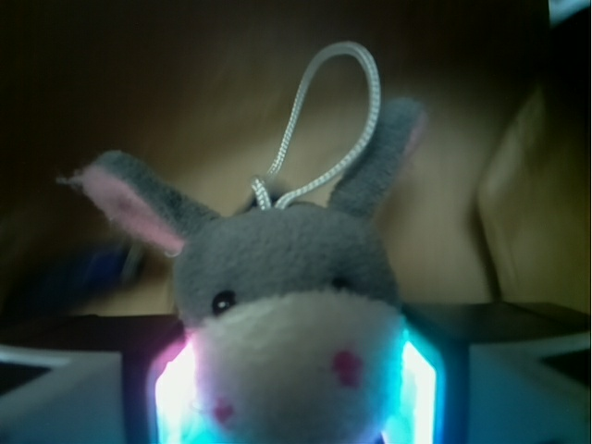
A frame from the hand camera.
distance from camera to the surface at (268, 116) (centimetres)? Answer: The camera is 10.0 centimetres from the surface at (268, 116).
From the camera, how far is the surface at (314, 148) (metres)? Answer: The surface at (314, 148) sits about 0.101 metres away.
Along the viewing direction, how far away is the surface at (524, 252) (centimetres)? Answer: Estimated at 8.5 centimetres.
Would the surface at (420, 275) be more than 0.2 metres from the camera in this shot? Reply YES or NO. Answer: NO.
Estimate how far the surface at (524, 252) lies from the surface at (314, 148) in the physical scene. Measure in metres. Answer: Close to 0.071 metres.
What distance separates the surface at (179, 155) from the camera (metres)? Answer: Estimated at 0.104 metres.
